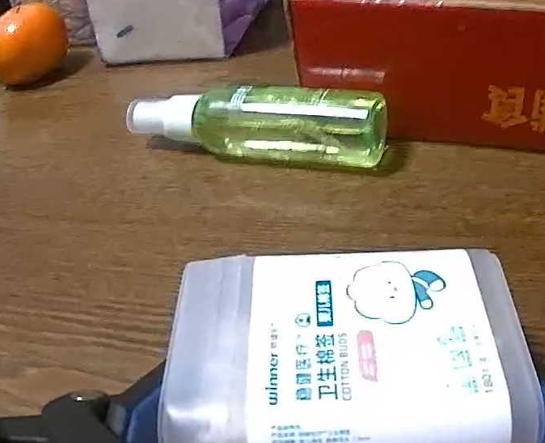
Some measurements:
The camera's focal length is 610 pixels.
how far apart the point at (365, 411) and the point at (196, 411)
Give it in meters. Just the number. 0.034
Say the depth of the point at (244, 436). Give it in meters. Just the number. 0.115
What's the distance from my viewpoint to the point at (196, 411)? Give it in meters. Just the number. 0.119
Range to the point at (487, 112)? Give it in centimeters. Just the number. 24.9
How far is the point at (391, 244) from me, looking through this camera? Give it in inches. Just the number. 8.8
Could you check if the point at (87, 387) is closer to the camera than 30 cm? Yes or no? Yes.
